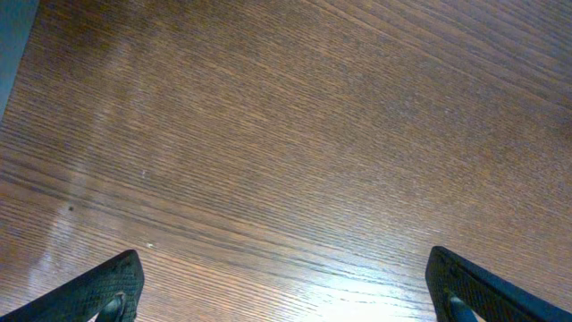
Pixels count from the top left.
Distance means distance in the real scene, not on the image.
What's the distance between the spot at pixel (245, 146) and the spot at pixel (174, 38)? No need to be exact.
Around 76mm
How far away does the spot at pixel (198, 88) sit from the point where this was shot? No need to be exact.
Around 176mm
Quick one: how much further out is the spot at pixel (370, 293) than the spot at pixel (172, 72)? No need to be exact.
Around 27mm
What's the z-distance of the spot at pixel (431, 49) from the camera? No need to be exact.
Around 184mm
